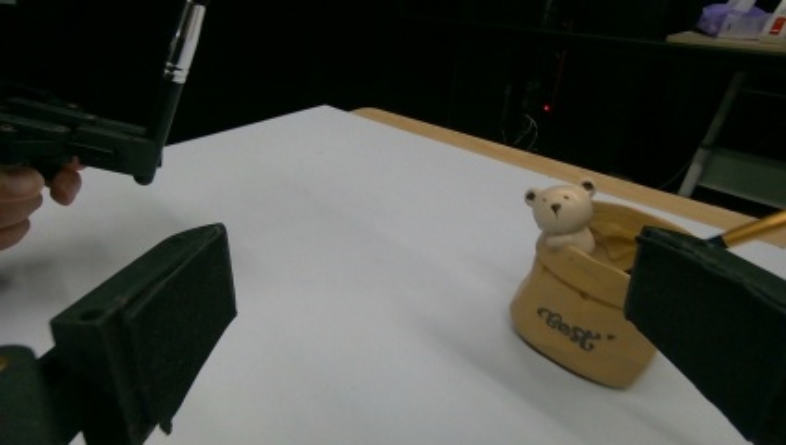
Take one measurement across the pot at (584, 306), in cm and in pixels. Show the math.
True size ≈ 9.7 cm
Opposite edges: (567, 367), (607, 203)
Apparent size = √((607 − 567)² + (367 − 203)²) = 169 px
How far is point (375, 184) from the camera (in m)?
0.433
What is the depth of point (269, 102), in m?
1.350
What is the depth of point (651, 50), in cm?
94.7
